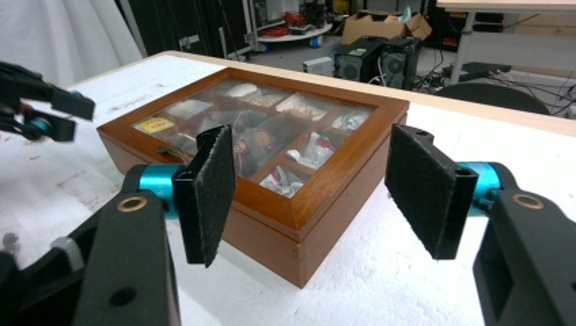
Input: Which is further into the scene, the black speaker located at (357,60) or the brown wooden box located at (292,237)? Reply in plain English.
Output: Given the black speaker located at (357,60) and the brown wooden box located at (292,237), the farther one from the lens is the black speaker.
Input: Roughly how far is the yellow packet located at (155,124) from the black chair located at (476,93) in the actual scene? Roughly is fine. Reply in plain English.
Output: The distance from the yellow packet located at (155,124) to the black chair located at (476,93) is 0.94 m.
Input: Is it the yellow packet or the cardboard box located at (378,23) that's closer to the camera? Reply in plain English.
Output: From the camera's viewpoint, the closer of the yellow packet and the cardboard box located at (378,23) is the yellow packet.
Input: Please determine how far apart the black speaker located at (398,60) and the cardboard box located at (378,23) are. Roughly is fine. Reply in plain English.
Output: The distance separating the black speaker located at (398,60) and the cardboard box located at (378,23) is roughly 0.81 m.
